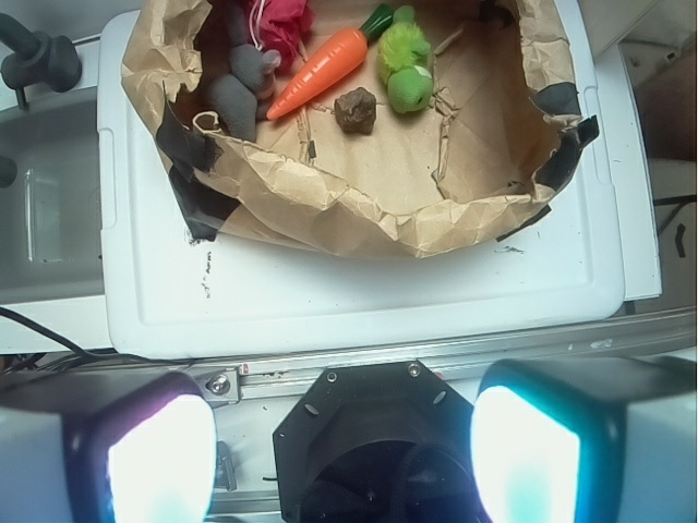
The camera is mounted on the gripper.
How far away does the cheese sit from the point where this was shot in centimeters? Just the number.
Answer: no cheese in view
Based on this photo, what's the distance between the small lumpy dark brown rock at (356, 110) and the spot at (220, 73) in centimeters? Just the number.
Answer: 11.0
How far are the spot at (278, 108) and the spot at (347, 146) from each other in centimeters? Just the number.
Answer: 6.5
